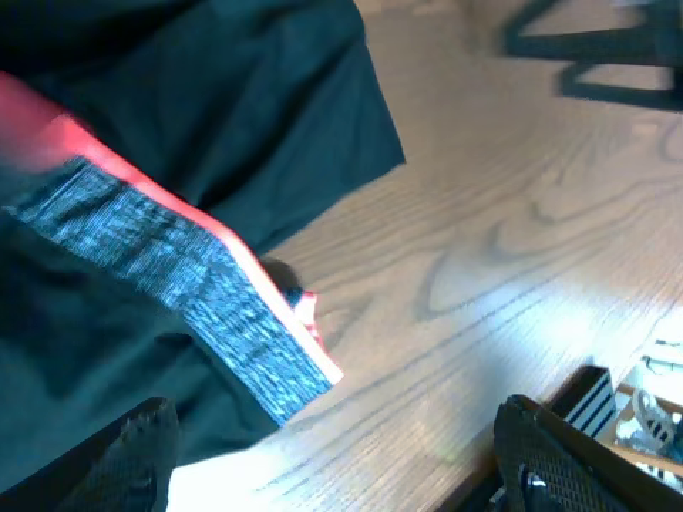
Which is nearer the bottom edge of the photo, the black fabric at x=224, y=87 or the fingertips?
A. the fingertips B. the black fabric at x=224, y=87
A
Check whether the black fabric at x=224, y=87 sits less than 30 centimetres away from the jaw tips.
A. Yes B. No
A
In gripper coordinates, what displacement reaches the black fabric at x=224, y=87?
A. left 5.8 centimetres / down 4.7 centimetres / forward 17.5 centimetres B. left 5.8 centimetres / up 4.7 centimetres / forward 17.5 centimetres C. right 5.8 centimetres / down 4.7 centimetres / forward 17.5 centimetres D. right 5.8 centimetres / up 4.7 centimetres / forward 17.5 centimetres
B
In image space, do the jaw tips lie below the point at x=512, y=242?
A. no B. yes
B
